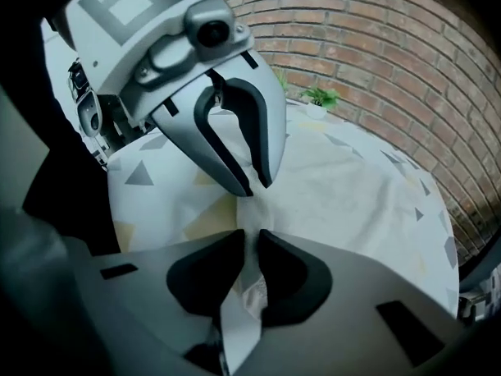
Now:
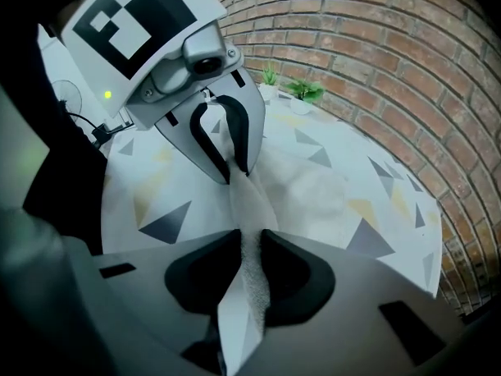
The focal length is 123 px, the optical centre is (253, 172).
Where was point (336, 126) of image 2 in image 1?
[344, 125]
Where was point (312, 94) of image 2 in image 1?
[329, 100]
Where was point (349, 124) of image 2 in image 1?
[354, 123]
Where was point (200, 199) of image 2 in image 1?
[304, 219]
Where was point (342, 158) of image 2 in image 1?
[368, 154]
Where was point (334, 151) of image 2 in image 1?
[360, 149]
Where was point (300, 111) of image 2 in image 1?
[317, 116]
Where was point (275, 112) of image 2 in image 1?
[297, 119]
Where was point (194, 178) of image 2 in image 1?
[280, 198]
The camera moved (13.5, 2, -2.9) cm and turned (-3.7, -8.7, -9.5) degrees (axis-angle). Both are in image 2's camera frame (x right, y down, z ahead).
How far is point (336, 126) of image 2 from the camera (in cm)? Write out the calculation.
Same point in image 1: (344, 125)
Lens distortion: too large to triangulate
Estimated depth ≈ 30.2 cm
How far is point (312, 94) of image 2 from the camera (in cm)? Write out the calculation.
Same point in image 1: (329, 100)
Lens distortion: too large to triangulate
Estimated depth ≈ 26.5 cm
